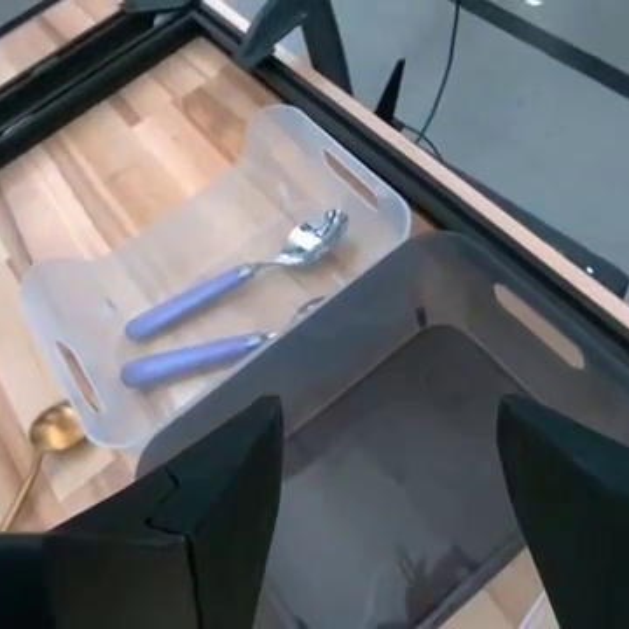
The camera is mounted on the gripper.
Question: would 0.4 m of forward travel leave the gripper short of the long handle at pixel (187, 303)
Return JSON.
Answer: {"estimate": false}

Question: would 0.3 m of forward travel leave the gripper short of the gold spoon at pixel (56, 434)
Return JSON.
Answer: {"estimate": false}

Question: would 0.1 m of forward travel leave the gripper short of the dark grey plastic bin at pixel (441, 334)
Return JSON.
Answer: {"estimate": true}

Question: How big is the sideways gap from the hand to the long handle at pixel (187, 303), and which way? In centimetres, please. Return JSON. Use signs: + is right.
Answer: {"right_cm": -11.6}

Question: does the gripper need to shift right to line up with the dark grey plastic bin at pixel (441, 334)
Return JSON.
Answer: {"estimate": true}

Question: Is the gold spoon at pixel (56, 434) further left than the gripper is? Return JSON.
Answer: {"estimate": true}

